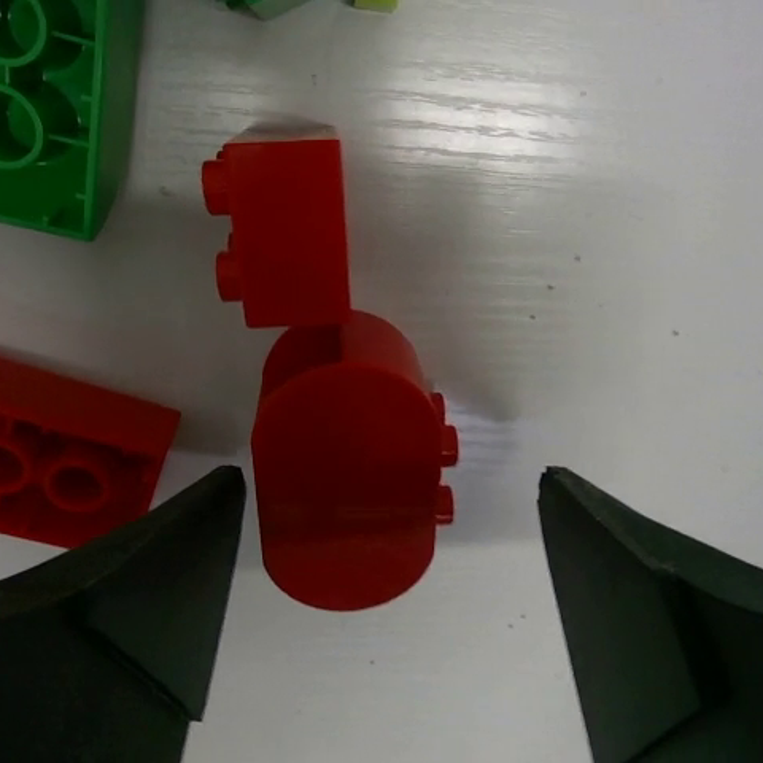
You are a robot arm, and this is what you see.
Operator: I want to know how far the red lego @ (278, 183) is from the camera.
[A] 2.3 inches
[B] 12.8 inches
[C] 7.2 inches
[D] 4.1 inches
Robot: D
Operator: How much do the fingers need to go left or right to get in line with the red lego @ (278, 183) in inches?
Robot: left: 0.7 inches
